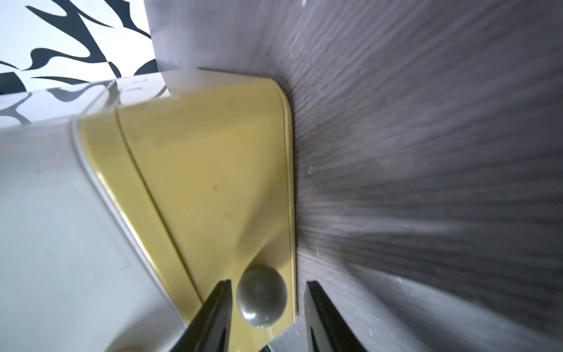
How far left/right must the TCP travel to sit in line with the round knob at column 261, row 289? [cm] Left 0.6 centimetres.
